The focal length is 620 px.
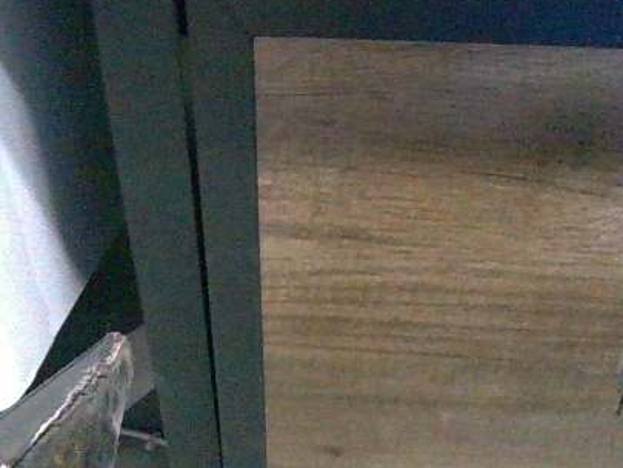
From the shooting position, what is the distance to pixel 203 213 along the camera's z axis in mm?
301

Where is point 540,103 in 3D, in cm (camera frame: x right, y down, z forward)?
(10.2, -5.8, 27.0)

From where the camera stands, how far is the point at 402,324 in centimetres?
34.6

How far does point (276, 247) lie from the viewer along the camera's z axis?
317 millimetres

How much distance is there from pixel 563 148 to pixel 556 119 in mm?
16

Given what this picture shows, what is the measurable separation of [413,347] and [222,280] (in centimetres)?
11.7

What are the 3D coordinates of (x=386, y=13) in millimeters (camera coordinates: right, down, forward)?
(30, -87, 240)

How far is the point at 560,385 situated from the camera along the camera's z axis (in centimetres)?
36.7

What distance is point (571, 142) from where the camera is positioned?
0.915 ft

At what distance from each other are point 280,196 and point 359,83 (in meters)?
0.068

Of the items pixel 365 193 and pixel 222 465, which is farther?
pixel 222 465

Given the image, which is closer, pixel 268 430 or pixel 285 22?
pixel 285 22

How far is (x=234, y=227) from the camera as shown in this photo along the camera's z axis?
30.6 centimetres

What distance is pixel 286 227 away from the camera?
1.020ft

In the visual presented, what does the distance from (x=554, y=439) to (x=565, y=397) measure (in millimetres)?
40

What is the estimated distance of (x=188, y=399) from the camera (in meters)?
0.381

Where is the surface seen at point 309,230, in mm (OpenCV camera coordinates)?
(-1, -2, 312)

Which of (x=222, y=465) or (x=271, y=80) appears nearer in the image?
(x=271, y=80)

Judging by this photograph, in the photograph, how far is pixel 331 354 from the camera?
0.361 metres

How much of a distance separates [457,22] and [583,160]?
96mm

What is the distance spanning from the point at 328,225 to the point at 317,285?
3.9 centimetres
